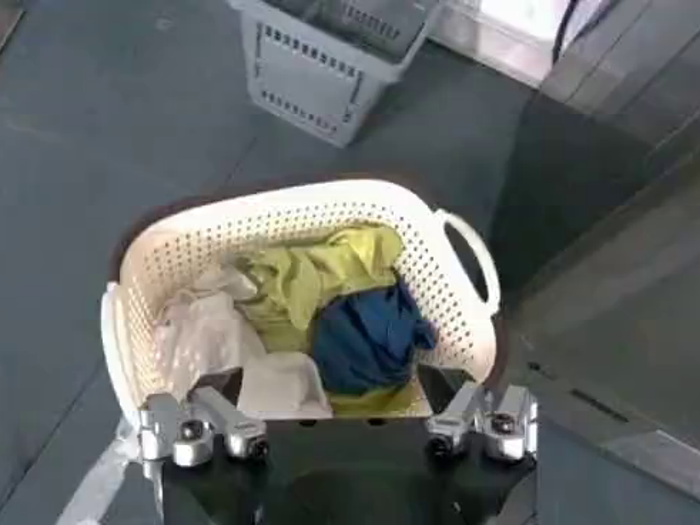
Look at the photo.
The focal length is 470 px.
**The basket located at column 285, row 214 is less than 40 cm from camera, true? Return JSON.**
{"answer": false}

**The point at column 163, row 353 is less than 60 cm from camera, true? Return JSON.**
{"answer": true}

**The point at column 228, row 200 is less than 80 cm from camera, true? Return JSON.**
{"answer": true}

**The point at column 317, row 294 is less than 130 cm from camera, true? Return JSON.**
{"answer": true}

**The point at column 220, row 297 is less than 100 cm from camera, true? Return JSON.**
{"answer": true}

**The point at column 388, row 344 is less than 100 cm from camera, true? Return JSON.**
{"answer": true}

